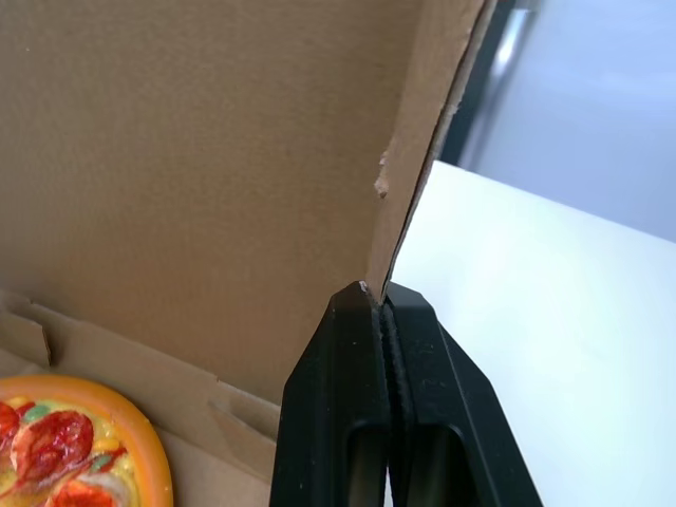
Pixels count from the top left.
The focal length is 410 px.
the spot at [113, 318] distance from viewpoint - 21 cm
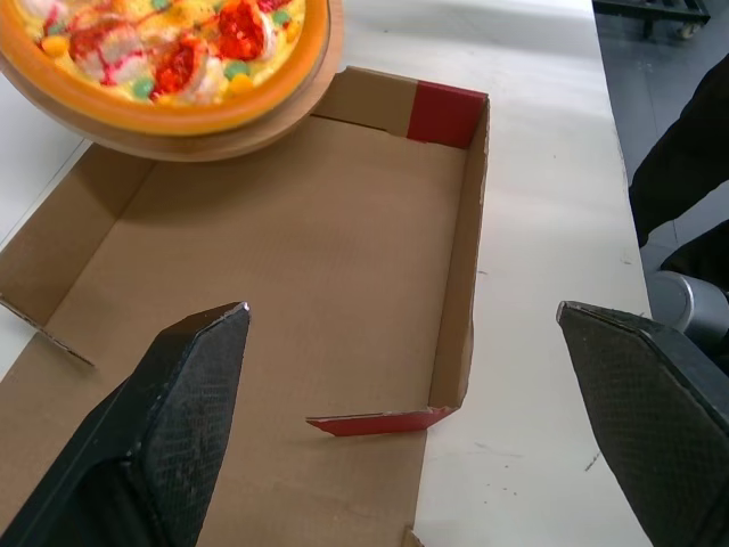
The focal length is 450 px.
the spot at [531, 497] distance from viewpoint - 20 cm
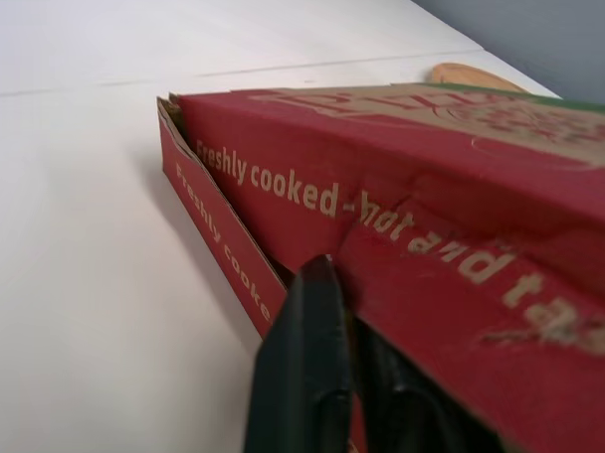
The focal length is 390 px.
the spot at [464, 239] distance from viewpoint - 7 cm
